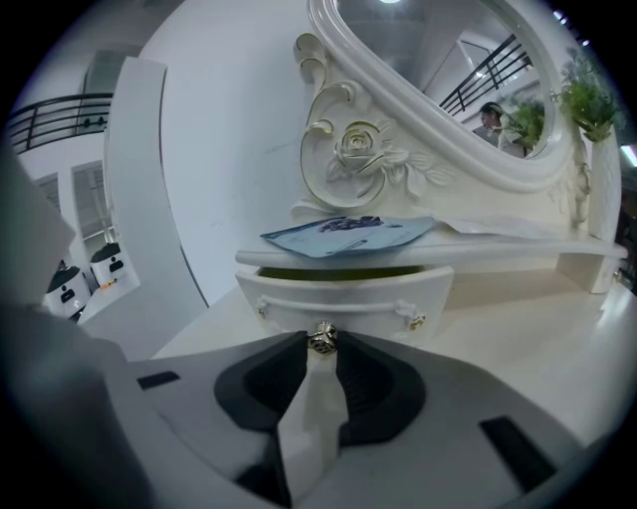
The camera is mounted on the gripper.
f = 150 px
What's the distance to the metal knob @ (x=321, y=338) from the camera position, in mm? Leave out the unit. 102
please estimate depth for the drawer @ (x=348, y=295)
Give it in mm. Leave out the unit. 101
Find the distance between pixel (x=304, y=333) and the camera. Give it in mm. Leave out the unit. 98
What's the z-distance of pixel (x=199, y=273) from the camera, in mm? Leave out the unit. 600
